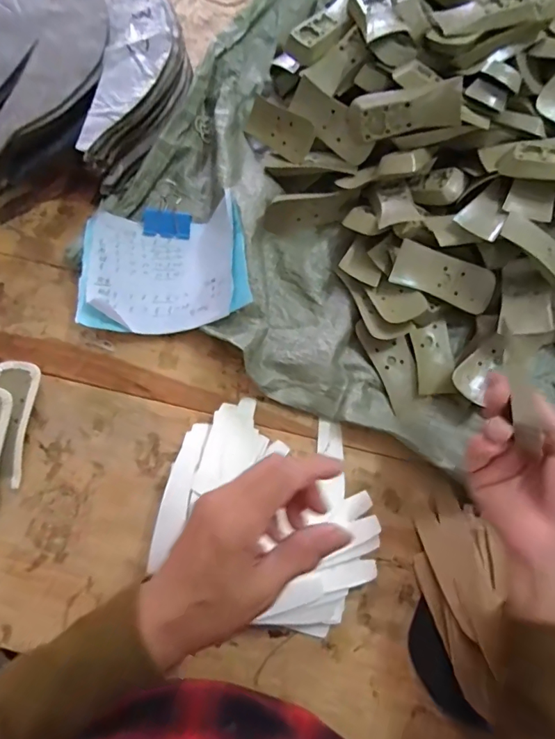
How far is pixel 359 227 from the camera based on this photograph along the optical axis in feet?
1.494

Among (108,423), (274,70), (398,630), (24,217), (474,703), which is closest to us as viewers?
(474,703)

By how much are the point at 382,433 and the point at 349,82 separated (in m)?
0.384

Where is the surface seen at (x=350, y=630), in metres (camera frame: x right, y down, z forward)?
(0.063, 0.227, 0.384)

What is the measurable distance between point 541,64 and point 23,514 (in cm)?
69.6

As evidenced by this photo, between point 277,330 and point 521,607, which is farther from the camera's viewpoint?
point 277,330

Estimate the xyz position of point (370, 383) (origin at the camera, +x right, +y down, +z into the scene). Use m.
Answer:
(0.094, 0.014, 0.445)

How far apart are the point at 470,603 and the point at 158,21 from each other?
669 millimetres

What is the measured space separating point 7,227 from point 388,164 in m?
0.426

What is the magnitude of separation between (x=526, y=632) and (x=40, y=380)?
1.470 ft

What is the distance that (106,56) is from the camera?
47.6 centimetres

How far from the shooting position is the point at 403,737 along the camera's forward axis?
1.180 ft

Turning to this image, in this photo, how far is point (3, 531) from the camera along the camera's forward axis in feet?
1.310

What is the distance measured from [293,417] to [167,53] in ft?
1.356

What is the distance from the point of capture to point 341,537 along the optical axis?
247 millimetres

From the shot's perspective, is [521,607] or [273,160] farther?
[273,160]

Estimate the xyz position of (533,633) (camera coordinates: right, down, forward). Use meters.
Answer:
(0.158, 0.164, 0.273)

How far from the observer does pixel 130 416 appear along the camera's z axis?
440 mm

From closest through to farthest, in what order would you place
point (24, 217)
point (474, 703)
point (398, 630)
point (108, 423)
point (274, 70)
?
1. point (474, 703)
2. point (398, 630)
3. point (108, 423)
4. point (24, 217)
5. point (274, 70)

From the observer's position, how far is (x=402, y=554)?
403 mm

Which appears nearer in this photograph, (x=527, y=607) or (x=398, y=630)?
(x=527, y=607)

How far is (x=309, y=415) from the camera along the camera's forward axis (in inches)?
17.34

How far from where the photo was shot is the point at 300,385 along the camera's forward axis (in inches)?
17.43
